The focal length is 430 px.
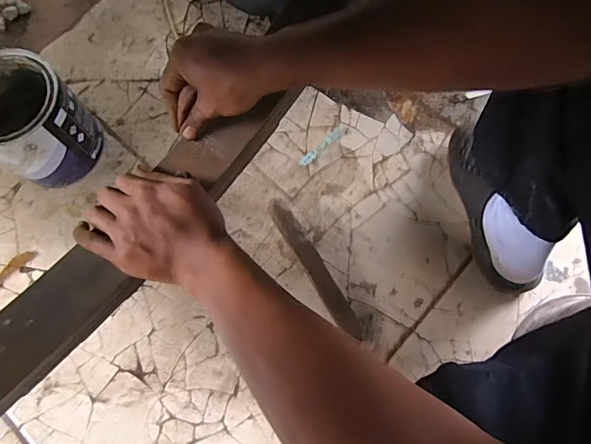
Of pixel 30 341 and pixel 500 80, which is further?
pixel 30 341

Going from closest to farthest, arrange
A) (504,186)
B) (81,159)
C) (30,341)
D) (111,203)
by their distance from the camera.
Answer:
(30,341) → (111,203) → (504,186) → (81,159)

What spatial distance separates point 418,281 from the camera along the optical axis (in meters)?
0.651

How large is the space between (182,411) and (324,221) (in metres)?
0.349

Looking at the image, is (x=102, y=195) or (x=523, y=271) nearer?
(x=102, y=195)

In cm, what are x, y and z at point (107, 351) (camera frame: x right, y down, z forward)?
(-27.7, 19.0, 62.8)

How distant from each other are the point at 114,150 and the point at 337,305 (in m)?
0.440

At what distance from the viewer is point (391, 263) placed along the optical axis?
661mm

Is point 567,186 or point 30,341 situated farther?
point 567,186

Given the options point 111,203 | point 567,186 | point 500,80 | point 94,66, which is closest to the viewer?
point 500,80

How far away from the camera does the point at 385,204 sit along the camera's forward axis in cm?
68.9

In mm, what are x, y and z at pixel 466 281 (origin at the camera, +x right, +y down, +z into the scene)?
(254, 89, 645)

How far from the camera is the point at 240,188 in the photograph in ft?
2.306

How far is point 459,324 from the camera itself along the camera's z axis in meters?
0.621

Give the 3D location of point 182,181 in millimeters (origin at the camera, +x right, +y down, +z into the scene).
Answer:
(-109, -39, 413)

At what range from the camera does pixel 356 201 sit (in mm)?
691

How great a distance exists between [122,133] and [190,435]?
1.588 feet

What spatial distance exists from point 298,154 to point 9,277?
48.5 centimetres

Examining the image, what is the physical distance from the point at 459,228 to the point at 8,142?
0.645 meters

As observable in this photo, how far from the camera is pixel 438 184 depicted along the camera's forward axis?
703mm

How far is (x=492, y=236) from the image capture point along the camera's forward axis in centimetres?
58.4

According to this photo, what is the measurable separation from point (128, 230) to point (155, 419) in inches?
13.85

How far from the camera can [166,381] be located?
619 mm
